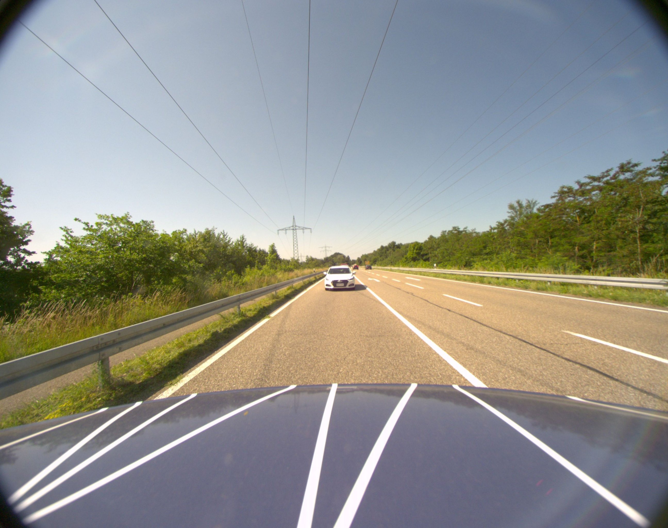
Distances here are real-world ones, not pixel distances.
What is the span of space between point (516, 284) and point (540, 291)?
6.04 ft

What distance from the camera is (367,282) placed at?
20.1 m

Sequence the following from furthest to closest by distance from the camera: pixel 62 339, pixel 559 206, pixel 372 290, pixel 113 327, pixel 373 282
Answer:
pixel 559 206
pixel 373 282
pixel 372 290
pixel 113 327
pixel 62 339

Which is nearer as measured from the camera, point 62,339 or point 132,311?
point 62,339

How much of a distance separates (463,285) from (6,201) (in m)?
20.4

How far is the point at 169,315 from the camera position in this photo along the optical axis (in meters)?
8.34

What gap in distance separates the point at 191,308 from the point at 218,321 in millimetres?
4236

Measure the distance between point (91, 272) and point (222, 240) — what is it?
89.4 ft

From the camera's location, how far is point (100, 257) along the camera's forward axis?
33.7 feet

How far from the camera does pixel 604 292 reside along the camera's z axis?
8574 mm

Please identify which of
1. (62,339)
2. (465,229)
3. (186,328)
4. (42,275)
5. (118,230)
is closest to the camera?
(186,328)

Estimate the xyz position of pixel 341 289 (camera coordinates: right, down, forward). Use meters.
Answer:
(0.37, 1.52, 15.21)

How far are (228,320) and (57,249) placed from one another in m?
8.14

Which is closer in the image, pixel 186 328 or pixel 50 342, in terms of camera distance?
pixel 186 328

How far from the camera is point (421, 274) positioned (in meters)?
27.6

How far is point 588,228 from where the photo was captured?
55.6 feet

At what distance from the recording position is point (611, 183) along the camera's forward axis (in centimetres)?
1678

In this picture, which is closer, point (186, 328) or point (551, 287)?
point (186, 328)

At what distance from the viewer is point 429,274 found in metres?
25.0

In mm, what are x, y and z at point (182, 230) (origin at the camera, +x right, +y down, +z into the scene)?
(-7595, -1773, 11633)

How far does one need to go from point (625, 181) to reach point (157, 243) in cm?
2968

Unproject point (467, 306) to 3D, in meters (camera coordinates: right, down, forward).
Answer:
(4.68, 1.41, 8.29)

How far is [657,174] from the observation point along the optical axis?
15120 mm
